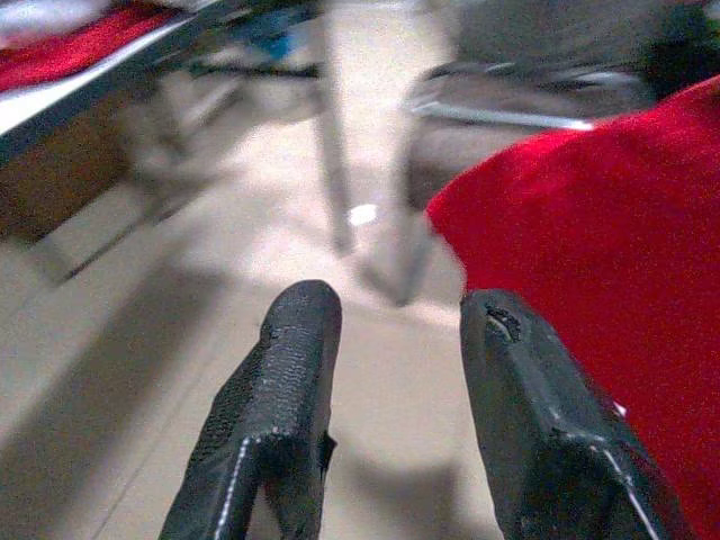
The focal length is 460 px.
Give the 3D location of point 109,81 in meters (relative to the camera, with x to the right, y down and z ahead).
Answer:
(-0.206, -0.158, 0.369)

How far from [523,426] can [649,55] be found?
1134 millimetres

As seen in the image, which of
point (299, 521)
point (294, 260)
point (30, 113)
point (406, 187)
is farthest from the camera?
point (294, 260)

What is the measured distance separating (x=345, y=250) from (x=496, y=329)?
110.0cm

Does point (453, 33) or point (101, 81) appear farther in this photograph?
point (453, 33)

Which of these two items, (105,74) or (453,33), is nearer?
(105,74)

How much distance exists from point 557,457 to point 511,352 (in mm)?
17

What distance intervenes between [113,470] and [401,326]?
621 millimetres

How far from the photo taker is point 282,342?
72mm

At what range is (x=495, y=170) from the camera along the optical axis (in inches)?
14.03

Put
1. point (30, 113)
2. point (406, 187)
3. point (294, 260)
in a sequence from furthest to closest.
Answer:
point (294, 260), point (406, 187), point (30, 113)

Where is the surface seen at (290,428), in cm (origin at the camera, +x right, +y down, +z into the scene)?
(-0.9, 2.0, 5.8)

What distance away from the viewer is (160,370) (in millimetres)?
951

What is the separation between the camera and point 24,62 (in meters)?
0.346

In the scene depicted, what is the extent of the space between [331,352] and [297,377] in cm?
1.3

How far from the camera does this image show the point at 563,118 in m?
0.803

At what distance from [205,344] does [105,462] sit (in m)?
0.280

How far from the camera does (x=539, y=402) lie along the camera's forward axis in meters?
0.062

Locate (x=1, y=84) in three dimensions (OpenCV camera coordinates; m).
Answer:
(-0.263, -0.138, 0.330)

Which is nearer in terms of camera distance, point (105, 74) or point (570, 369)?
point (570, 369)

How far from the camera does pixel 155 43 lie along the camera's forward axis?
0.406m

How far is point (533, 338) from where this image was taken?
0.073m

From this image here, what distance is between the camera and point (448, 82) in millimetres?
931
